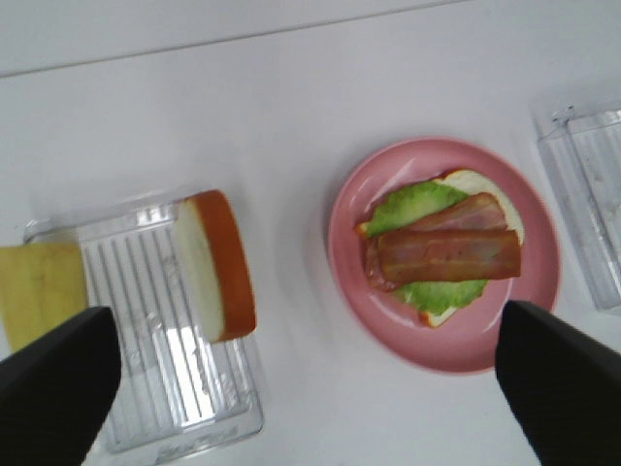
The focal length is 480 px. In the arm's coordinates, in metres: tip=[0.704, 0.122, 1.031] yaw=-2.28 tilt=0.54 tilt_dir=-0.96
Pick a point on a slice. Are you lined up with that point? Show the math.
Slice: at (208, 235)
Where the gripper would land: (260, 307)
Error right in the image ≈ -0.033 m
Error up in the image ≈ 0.043 m
Image right, in the arm's axes = (cos(yaw), sin(yaw)) = (cos(-2.28), sin(-2.28)) = (-0.651, -0.759)
Image up, in the arm's axes = (-sin(yaw), cos(yaw)) = (0.759, -0.651)
Move = error right · image right + error up · image up = -0.033 · (-0.651, -0.759) + 0.043 · (0.759, -0.651) = (0.054, -0.003) m
New position = tip + move = (0.704, 0.122) + (0.054, -0.003) = (0.758, 0.119) m
Distance to move = √(0.054² + (-0.003)²) = 0.054 m
Lined up (within 0.02 m)? 0.054 ≥ 0.02, so no
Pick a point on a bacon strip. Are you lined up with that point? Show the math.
Bacon strip: at (447, 254)
Where the gripper would land: (260, 307)
Error right in the image ≈ 0.164 m
Error up in the image ≈ 0.042 m
Image right, in the arm's axes = (cos(yaw), sin(yaw)) = (cos(-2.28), sin(-2.28)) = (-0.651, -0.759)
Image up, in the arm's axes = (-sin(yaw), cos(yaw)) = (0.759, -0.651)
Move = error right · image right + error up · image up = 0.164 · (-0.651, -0.759) + 0.042 · (0.759, -0.651) = (-0.075, -0.152) m
New position = tip + move = (0.704, 0.122) + (-0.075, -0.152) = (0.629, -0.030) m
Distance to move = √((-0.075)² + (-0.152)²) = 0.169 m
Lined up (within 0.02 m)? 0.169 ≥ 0.02, so no
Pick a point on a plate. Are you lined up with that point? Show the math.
Plate: at (462, 345)
Where the gripper would land: (260, 307)
Error right in the image ≈ 0.184 m
Error up in the image ≈ -0.035 m
Image right, in the arm's axes = (cos(yaw), sin(yaw)) = (cos(-2.28), sin(-2.28)) = (-0.651, -0.759)
Image up, in the arm's axes = (-sin(yaw), cos(yaw)) = (0.759, -0.651)
Move = error right · image right + error up · image up = 0.184 · (-0.651, -0.759) + (-0.035) · (0.759, -0.651) = (-0.146, -0.117) m
New position = tip + move = (0.704, 0.122) + (-0.146, -0.117) = (0.558, 0.005) m
Distance to move = √((-0.146)² + (-0.117)²) = 0.187 m
Lined up (within 0.02 m)? 0.187 ≥ 0.02, so no
